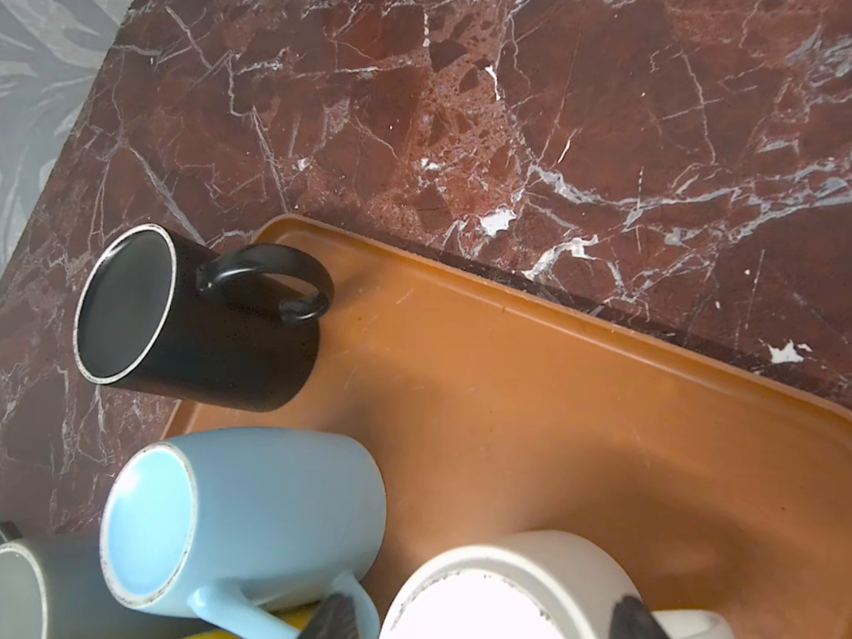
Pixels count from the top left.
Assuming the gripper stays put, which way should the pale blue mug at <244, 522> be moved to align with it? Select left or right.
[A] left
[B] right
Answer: B
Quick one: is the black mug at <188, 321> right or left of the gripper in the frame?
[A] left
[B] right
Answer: A
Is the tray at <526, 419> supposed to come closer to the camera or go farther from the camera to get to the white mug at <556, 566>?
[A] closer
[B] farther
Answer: A
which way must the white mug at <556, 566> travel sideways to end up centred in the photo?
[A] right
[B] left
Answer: B
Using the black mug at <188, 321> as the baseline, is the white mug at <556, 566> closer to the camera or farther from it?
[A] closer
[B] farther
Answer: A
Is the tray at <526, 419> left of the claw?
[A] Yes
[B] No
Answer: B
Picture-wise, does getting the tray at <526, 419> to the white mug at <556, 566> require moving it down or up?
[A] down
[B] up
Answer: A
